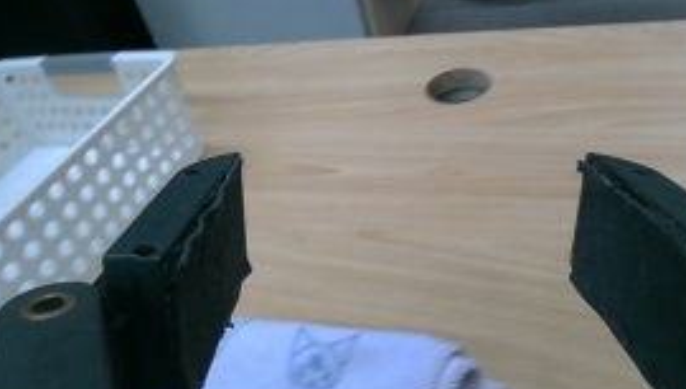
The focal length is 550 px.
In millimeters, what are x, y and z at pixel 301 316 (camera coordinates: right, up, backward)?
(-21, -62, -288)

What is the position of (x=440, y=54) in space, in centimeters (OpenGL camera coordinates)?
(8.2, 11.7, -45.0)

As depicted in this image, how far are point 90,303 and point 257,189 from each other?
311 mm

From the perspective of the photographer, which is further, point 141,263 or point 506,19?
point 506,19

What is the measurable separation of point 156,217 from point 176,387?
0.077 feet

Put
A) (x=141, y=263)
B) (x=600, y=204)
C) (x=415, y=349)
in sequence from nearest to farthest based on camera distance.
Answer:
(x=141, y=263) → (x=600, y=204) → (x=415, y=349)

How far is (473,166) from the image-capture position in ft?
1.10

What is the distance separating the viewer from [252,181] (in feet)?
1.26

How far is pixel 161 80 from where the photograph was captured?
0.37 meters

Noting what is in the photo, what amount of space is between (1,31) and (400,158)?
4.593 ft

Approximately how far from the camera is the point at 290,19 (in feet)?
5.21

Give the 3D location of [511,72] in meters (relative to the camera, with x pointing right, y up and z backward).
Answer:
(0.127, 0.092, -0.404)

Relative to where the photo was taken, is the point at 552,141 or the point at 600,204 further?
the point at 552,141

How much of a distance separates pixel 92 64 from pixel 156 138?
0.10 m

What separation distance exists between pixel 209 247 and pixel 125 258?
1.5 cm

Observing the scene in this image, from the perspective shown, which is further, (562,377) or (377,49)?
(377,49)

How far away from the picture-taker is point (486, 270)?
27.9 centimetres

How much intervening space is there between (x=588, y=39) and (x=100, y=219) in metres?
0.37

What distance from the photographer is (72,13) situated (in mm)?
1488

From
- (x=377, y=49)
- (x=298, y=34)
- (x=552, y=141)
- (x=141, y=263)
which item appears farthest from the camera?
(x=298, y=34)

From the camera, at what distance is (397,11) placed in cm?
167.6

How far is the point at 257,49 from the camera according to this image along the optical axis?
21.73 inches

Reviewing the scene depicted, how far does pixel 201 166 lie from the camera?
99 millimetres
